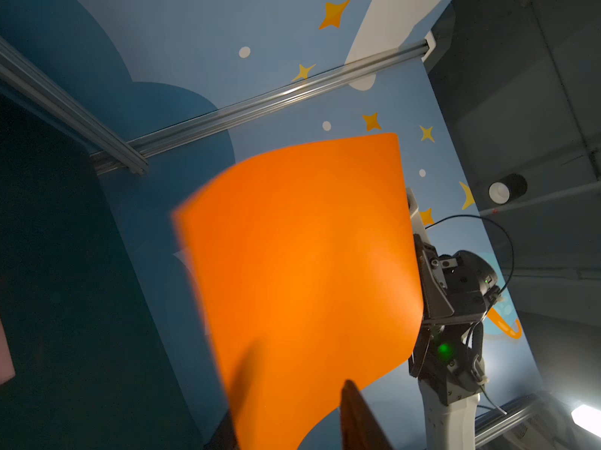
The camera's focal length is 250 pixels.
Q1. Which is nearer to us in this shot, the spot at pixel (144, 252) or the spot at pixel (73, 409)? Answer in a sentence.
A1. The nearer to the camera, of the spot at pixel (144, 252) and the spot at pixel (73, 409), is the spot at pixel (73, 409).

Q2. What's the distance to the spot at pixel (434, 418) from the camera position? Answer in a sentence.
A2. The photo places the spot at pixel (434, 418) at a depth of 31.4 cm.

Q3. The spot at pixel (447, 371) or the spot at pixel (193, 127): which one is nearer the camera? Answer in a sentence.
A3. Of the spot at pixel (447, 371) and the spot at pixel (193, 127), the lower depth value goes to the spot at pixel (447, 371).

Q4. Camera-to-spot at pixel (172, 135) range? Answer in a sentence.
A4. Looking through the camera, the spot at pixel (172, 135) is about 60.4 cm away.

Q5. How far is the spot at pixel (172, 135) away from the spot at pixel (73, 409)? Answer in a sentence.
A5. Between the spot at pixel (172, 135) and the spot at pixel (73, 409), the distance is 51.2 cm.

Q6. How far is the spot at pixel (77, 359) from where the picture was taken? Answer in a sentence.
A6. From where the picture was taken, the spot at pixel (77, 359) is about 32.7 cm away.

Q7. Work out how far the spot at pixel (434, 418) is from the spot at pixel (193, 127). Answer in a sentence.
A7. The spot at pixel (193, 127) lies at a distance from the spot at pixel (434, 418) of about 68.8 cm.

